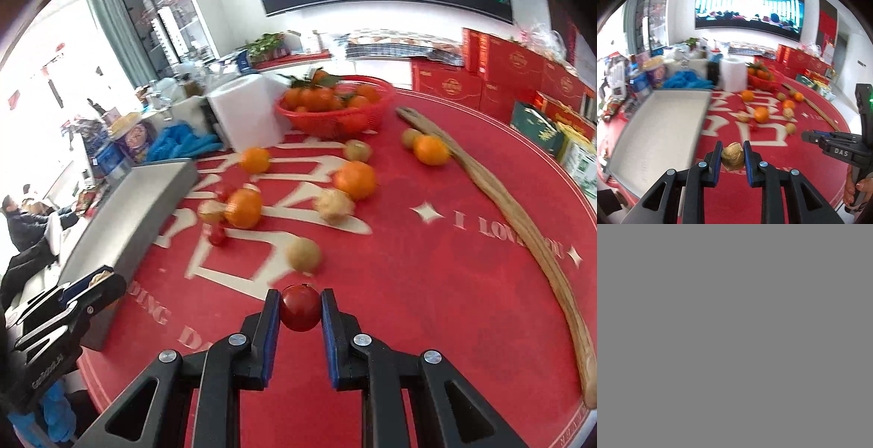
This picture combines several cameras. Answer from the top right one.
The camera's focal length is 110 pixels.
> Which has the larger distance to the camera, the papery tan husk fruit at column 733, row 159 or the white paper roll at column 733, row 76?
I'd go with the white paper roll.
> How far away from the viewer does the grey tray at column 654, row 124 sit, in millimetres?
217 millimetres, roughly.
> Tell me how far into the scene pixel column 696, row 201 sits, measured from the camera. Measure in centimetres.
About 4.1 centimetres from the camera.
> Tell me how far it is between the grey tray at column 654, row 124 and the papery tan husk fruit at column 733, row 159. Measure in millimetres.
Somewhere around 233 millimetres.
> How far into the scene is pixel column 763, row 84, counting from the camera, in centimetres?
32.3 centimetres from the camera.
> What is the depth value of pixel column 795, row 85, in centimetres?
Its depth is about 43.6 centimetres.
